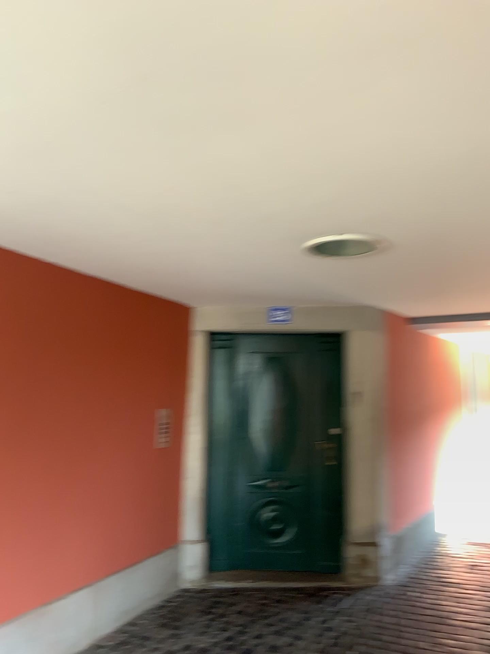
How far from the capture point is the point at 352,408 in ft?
13.6

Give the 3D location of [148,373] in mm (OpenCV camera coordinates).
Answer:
(-669, 327, 3734)

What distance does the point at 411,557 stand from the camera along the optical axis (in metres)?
4.41

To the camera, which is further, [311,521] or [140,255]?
[311,521]

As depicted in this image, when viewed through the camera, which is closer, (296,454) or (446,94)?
(446,94)

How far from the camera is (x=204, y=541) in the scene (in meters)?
4.11

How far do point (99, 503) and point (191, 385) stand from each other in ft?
4.08

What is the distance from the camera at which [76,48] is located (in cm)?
114

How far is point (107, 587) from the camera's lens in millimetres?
3238

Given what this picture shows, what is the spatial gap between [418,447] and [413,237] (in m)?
2.91

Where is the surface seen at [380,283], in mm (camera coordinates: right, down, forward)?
(837, -259, 3410)

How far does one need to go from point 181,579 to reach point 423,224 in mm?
3040

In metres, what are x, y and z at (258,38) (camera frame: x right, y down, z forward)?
(0.02, -0.58, 1.10)

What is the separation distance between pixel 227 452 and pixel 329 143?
126 inches

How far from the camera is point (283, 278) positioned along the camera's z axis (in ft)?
10.7

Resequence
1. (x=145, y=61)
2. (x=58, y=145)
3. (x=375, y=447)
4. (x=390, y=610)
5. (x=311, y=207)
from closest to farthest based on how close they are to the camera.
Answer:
(x=145, y=61)
(x=58, y=145)
(x=311, y=207)
(x=390, y=610)
(x=375, y=447)

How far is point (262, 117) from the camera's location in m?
1.41

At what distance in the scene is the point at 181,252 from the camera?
2.71m

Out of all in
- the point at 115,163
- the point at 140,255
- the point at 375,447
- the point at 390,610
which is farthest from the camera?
the point at 375,447

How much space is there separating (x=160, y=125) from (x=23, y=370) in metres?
1.75

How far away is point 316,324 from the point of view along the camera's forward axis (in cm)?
436

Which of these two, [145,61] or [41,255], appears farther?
[41,255]

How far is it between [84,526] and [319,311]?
2.22 m
